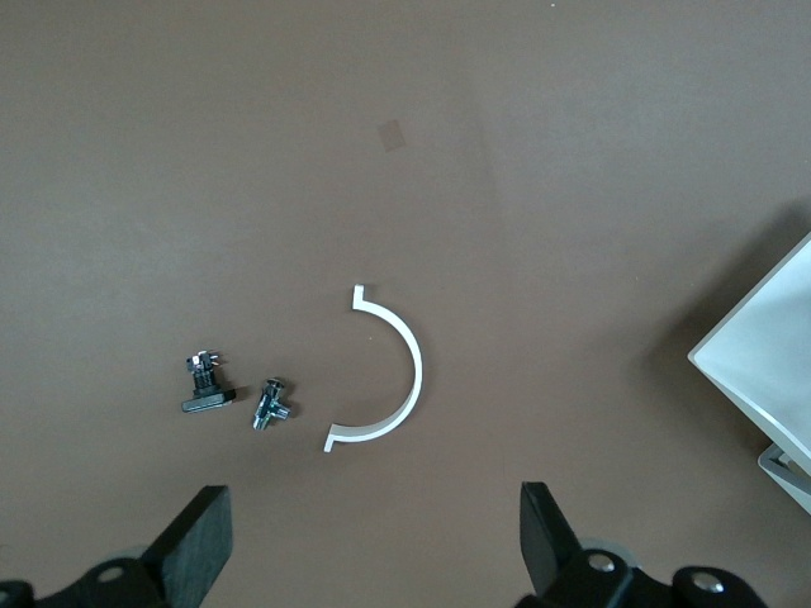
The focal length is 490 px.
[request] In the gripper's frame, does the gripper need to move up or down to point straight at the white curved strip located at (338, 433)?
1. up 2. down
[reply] 2. down
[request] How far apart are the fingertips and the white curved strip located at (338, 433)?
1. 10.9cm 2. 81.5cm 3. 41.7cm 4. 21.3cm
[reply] 3. 41.7cm
